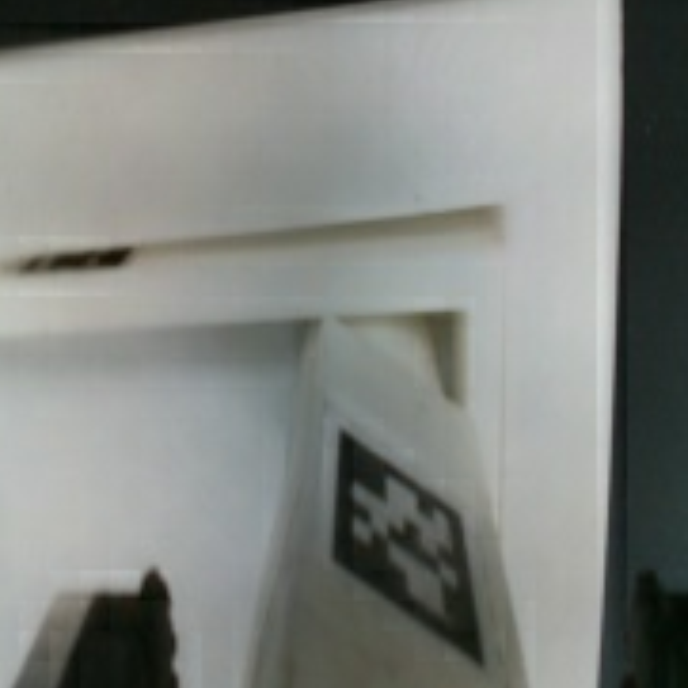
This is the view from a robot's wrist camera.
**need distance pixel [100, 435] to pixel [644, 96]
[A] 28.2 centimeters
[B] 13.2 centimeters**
B

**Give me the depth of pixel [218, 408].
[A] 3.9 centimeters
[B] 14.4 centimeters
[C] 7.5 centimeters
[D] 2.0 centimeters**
B

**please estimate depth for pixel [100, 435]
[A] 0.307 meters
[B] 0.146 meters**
B

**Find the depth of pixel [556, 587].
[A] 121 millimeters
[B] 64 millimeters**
A

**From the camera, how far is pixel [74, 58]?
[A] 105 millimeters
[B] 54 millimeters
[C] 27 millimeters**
A

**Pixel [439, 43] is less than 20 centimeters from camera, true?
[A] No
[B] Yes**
B

